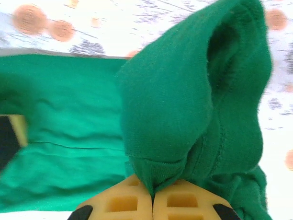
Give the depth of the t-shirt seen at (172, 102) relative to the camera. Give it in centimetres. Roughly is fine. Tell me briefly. The camera sees the t-shirt seen at (172, 102) at a depth of 7 centimetres.
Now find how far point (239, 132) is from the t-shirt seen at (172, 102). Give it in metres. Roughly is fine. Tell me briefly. Between the t-shirt seen at (172, 102) and point (239, 132), the distance is 0.04 metres.
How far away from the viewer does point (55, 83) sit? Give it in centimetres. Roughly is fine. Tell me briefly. Looking through the camera, point (55, 83) is about 23 centimetres away.
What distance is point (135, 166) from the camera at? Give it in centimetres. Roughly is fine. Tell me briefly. The range from the camera to point (135, 166) is 7 centimetres.
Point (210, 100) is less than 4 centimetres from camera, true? Nope
